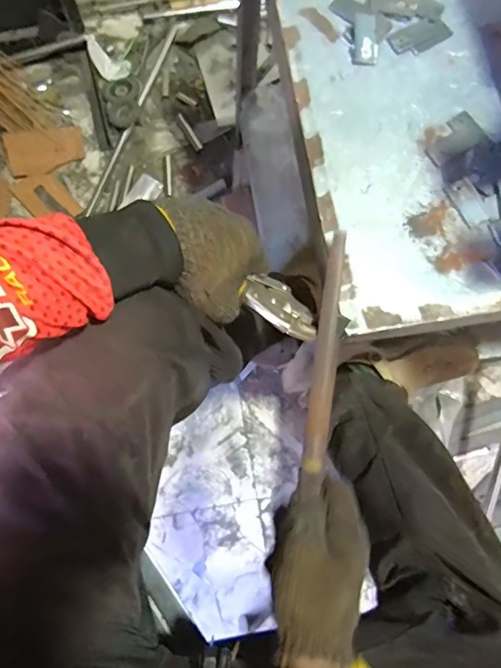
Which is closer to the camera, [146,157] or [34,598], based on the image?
[34,598]

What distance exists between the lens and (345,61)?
48.8 centimetres

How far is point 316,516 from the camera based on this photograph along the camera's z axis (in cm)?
36.5

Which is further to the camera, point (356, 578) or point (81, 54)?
point (81, 54)

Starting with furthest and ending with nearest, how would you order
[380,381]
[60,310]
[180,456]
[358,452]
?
[180,456] → [380,381] → [358,452] → [60,310]

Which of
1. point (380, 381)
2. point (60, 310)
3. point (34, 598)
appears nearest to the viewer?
point (60, 310)

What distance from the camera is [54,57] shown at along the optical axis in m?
1.039

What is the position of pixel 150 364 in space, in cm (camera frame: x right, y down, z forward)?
(-7.4, 2.3, 35.1)

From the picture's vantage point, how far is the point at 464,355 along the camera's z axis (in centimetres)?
71.7

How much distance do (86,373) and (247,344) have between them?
0.245m

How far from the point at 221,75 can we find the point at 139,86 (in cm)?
18.6

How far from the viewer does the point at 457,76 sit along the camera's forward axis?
486mm

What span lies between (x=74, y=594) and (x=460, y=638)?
0.322m

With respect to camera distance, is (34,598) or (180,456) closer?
(34,598)

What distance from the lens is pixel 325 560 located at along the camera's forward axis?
33.5 cm

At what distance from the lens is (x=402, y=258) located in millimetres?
442

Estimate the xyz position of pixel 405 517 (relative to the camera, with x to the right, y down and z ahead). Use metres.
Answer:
(0.167, 0.198, 0.508)

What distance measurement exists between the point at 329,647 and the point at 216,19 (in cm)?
121.1

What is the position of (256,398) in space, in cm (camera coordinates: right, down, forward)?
(1.2, 12.7, 92.0)

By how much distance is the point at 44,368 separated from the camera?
0.337 metres

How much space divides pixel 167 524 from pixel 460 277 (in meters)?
0.680

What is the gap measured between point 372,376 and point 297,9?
478 millimetres

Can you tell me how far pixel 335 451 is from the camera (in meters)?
0.684
